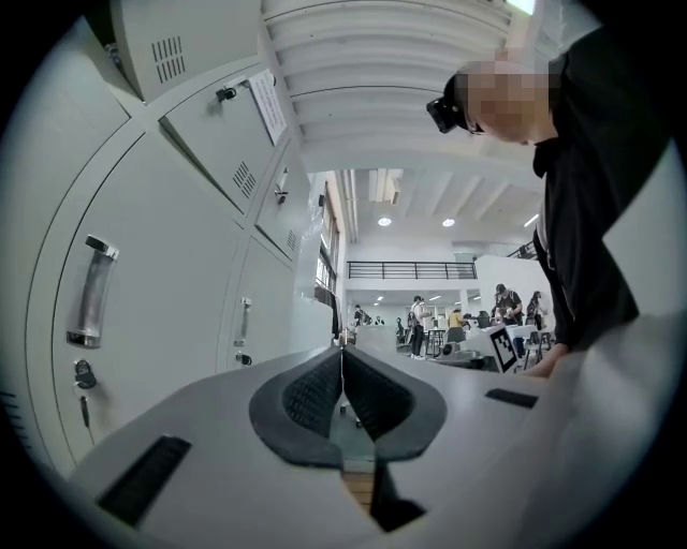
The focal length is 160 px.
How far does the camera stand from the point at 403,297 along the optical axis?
650.8 centimetres

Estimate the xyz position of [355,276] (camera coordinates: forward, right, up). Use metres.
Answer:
(6.675, 0.536, -0.276)

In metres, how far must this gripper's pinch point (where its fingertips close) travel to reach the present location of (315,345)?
0.78

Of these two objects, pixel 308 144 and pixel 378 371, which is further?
pixel 308 144

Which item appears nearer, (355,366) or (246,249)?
(355,366)

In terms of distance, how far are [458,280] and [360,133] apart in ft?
23.75

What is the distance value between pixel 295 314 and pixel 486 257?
8.42 meters

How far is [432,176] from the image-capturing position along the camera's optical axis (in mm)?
4137

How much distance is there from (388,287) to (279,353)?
6.36 m

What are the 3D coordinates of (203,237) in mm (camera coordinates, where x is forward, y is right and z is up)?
(224, -238, 55)

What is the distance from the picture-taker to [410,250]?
662.0cm

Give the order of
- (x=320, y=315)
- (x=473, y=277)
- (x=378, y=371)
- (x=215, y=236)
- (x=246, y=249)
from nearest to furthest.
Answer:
(x=378, y=371) → (x=215, y=236) → (x=246, y=249) → (x=320, y=315) → (x=473, y=277)

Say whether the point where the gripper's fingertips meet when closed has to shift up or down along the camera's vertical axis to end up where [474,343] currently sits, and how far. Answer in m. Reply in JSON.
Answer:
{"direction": "down", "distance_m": 0.043}

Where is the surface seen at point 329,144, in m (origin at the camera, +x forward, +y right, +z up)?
(1.384, -0.139, 1.260)

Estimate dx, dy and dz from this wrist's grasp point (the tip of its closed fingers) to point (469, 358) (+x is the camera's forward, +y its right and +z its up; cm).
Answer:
(4.0, 14.3, -5.4)

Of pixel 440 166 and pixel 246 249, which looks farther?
pixel 440 166

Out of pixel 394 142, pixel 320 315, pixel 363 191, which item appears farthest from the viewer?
pixel 363 191

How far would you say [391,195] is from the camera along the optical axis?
195.84 inches

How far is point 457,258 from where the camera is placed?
647.4 cm

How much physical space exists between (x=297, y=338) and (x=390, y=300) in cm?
638.0

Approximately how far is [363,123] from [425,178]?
13.371 ft

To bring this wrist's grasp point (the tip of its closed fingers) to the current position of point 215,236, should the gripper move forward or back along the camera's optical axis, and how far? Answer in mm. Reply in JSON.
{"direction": "forward", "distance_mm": 140}

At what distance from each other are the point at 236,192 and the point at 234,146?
0.10 meters

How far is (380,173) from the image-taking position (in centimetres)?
428.6

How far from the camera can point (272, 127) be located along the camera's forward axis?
370 mm

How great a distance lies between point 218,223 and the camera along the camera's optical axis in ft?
0.84

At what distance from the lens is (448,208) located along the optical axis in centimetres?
519.3
